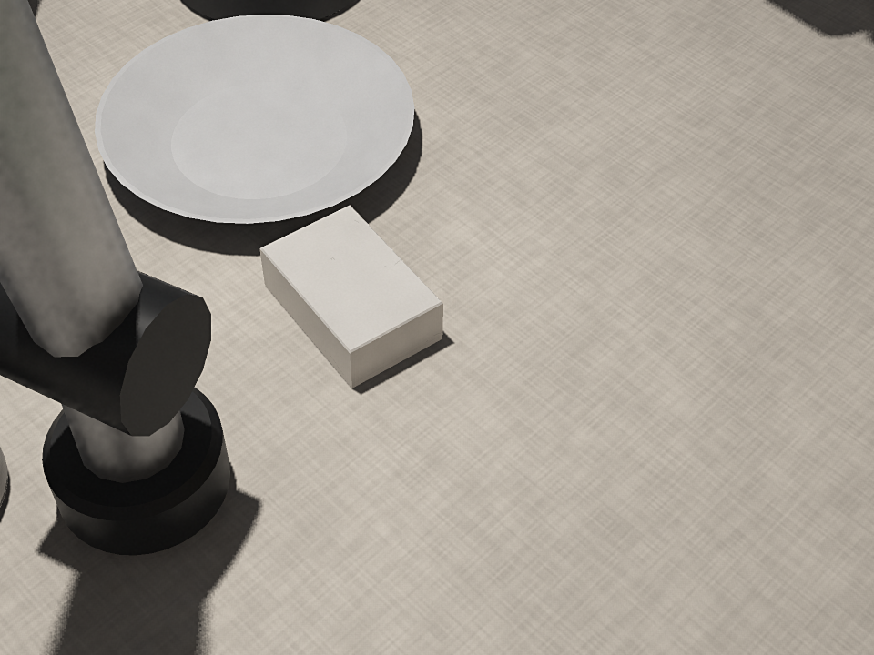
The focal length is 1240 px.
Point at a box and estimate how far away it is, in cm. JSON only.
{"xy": [352, 295], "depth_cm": 57.1}
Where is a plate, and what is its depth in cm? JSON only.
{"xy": [254, 118], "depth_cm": 68.4}
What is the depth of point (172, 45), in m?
0.697
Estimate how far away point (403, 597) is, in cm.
50.4
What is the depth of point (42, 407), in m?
0.562
